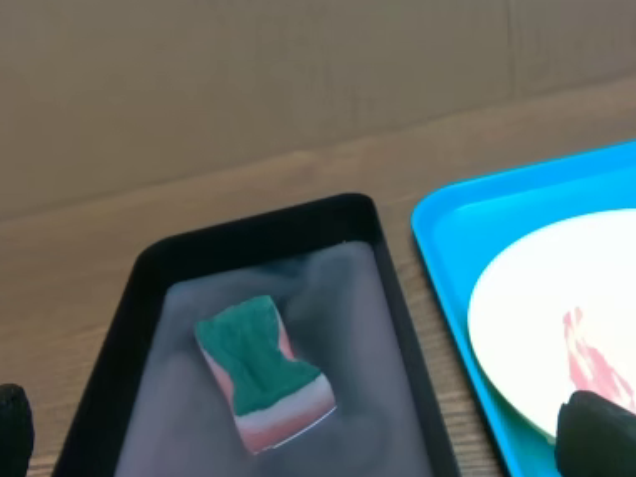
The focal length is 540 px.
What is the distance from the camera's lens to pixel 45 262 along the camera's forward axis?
0.541 m

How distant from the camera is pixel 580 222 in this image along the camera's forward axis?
34.2 cm

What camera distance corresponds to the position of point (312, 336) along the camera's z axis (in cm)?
34.9

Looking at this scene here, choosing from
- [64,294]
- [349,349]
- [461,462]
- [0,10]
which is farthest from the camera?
[0,10]

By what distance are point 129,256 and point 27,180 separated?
0.783 feet

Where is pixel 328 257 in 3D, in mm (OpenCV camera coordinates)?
(7, 14, 418)

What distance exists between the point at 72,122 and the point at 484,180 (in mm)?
455

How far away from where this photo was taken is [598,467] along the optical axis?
0.086 meters

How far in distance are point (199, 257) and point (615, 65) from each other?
0.466 meters

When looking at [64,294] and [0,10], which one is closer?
[64,294]

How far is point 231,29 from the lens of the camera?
54.7cm

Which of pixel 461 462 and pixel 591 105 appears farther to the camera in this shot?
pixel 591 105

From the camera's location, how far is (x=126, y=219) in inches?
22.84

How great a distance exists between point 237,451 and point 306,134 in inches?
15.48

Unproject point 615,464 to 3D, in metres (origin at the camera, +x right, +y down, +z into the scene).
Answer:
(0.044, 0.033, 0.082)

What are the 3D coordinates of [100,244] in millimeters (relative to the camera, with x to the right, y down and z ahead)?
(-222, 6, 545)

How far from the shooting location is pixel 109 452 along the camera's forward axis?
298mm

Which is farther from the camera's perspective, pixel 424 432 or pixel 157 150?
pixel 157 150

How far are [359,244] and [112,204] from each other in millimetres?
339

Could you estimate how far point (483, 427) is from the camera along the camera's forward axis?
27.0 cm

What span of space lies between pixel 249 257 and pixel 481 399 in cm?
22.5

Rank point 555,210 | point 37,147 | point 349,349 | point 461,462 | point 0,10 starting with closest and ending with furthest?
1. point 461,462
2. point 349,349
3. point 555,210
4. point 0,10
5. point 37,147

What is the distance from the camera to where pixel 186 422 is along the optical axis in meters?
0.314
